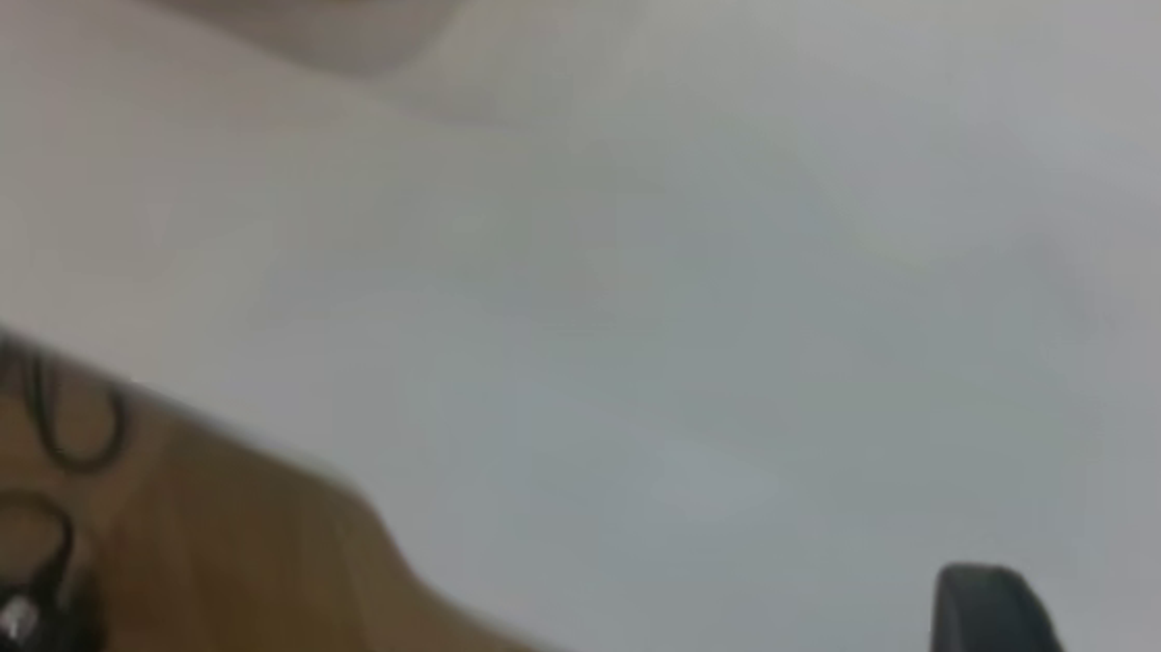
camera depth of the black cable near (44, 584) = 1298 mm
